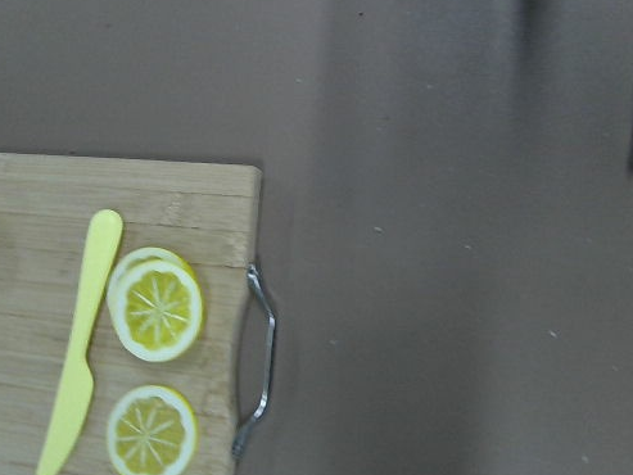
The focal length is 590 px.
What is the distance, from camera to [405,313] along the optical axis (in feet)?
1.195

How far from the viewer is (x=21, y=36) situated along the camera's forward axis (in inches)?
17.68

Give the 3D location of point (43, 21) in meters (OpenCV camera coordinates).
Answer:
(-0.205, -0.162, 0.446)

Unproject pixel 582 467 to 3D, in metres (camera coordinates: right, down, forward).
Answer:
(0.149, 0.130, 0.334)

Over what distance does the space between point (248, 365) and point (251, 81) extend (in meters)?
0.189

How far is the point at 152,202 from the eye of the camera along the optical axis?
0.391 m

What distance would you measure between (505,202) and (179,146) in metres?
0.220

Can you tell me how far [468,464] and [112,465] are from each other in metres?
0.216

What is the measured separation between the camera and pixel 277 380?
0.377 m

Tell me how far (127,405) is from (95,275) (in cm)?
8.4

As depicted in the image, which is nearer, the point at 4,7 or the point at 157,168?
the point at 157,168

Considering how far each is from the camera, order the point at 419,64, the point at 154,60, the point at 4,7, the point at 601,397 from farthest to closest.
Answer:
1. the point at 4,7
2. the point at 154,60
3. the point at 419,64
4. the point at 601,397

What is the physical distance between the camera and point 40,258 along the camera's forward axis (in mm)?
405

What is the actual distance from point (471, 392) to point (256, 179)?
0.186 metres

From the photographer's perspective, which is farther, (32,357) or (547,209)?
(32,357)

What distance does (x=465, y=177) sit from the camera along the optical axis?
1.195 feet

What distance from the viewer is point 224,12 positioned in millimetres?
413

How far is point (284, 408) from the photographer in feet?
1.229

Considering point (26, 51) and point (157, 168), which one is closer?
point (157, 168)

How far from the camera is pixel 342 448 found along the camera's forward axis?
0.364m

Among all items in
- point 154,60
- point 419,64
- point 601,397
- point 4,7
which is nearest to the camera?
point 601,397

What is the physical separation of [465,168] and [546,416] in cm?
15.3

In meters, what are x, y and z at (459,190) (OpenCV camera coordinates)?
(0.088, -0.029, 0.365)
